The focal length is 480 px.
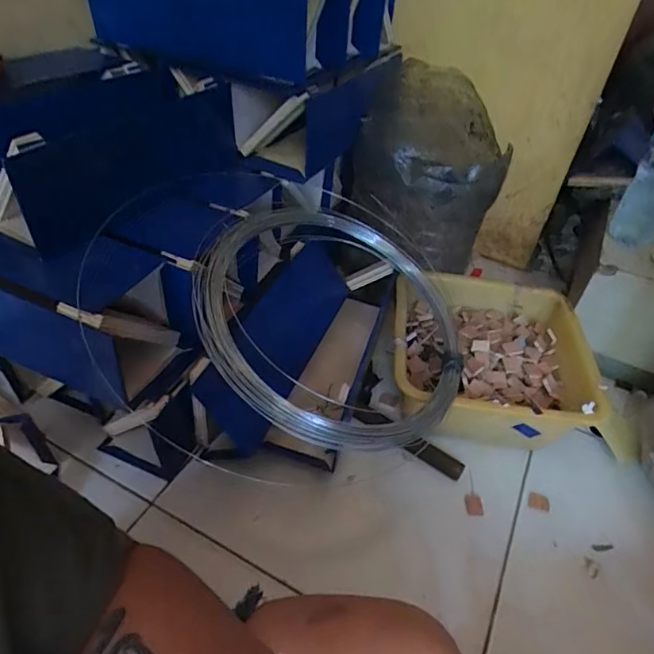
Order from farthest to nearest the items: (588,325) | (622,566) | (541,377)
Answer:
(588,325) → (541,377) → (622,566)

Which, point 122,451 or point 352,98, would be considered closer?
point 122,451

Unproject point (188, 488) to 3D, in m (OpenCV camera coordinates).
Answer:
(-0.175, 0.205, 0.608)

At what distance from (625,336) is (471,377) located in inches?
11.35

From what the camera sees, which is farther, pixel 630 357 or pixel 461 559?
pixel 630 357

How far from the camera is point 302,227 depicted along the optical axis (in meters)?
0.686

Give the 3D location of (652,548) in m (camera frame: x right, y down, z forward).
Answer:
(0.401, 0.273, 0.591)

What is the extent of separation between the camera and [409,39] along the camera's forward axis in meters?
0.930

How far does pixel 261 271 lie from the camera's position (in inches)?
30.84

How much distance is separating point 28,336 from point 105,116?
0.309 meters

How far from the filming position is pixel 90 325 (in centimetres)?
47.0

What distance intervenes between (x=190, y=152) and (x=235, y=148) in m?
0.084

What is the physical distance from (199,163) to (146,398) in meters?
0.341

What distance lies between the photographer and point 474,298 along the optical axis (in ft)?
2.592

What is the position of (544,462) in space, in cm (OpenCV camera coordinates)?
(29.8, 18.5, 65.6)

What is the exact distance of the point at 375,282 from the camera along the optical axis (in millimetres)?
779

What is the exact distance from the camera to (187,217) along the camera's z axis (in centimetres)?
59.0

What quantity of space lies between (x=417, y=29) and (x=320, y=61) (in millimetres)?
304

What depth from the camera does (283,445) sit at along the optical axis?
0.629 metres

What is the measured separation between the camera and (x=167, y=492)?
602 mm

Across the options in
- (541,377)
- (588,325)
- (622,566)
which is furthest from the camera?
(588,325)

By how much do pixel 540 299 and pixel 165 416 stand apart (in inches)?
23.44

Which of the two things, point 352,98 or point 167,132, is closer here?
point 167,132
